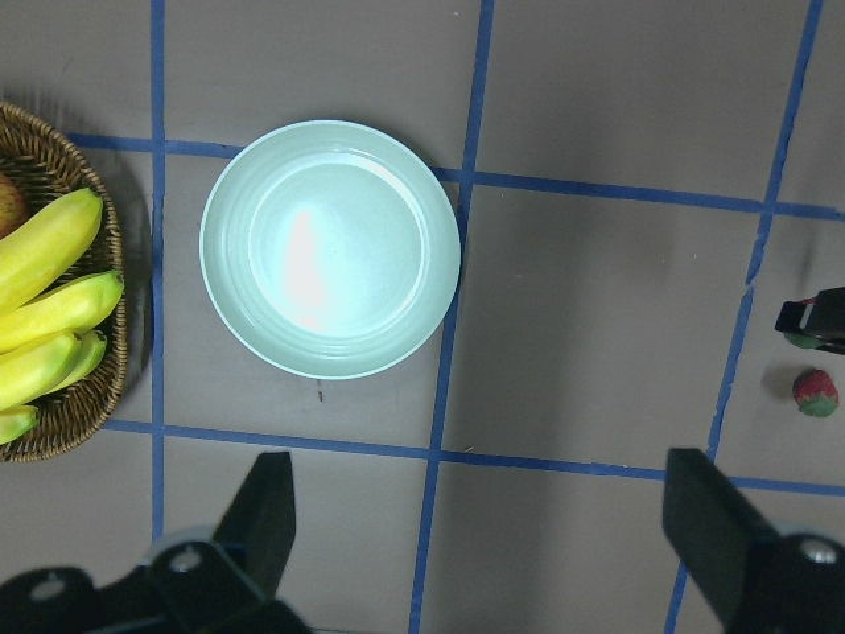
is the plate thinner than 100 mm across nope
